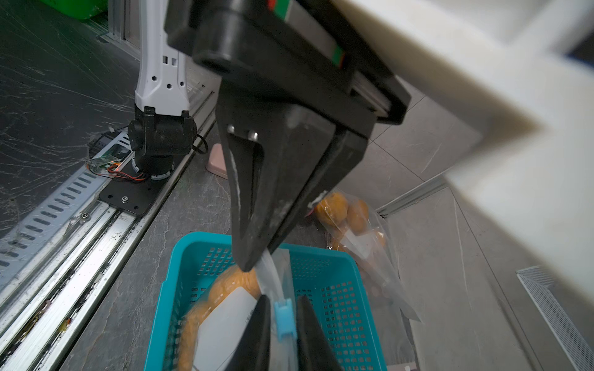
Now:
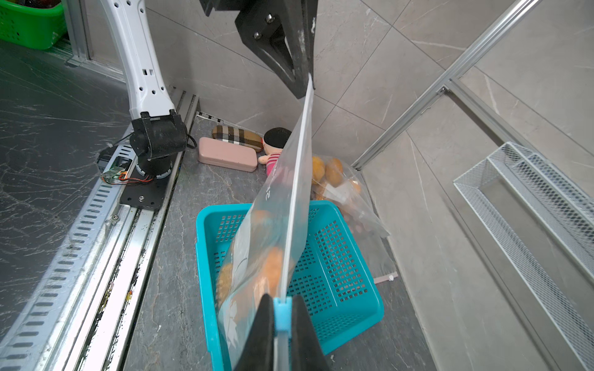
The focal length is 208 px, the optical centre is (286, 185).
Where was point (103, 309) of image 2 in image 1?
[22, 339]
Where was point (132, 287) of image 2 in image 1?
[73, 314]
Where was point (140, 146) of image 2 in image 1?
[136, 139]
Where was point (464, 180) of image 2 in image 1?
[530, 274]
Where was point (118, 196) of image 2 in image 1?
[99, 190]
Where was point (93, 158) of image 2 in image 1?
[86, 140]
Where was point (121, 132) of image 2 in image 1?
[129, 118]
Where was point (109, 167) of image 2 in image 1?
[101, 154]
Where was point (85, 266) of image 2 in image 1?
[21, 272]
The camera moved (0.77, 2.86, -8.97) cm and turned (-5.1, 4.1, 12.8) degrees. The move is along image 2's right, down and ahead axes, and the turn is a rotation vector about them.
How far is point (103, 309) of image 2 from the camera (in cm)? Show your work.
Same point in image 1: (22, 339)
Lens distortion: small, but non-square pixels can throw off triangulation
Depth by eye ≈ 31.5 cm
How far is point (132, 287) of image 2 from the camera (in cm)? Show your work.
Same point in image 1: (73, 314)
Lens distortion: small, but non-square pixels can throw off triangulation
Depth by eye ≈ 34.5 cm
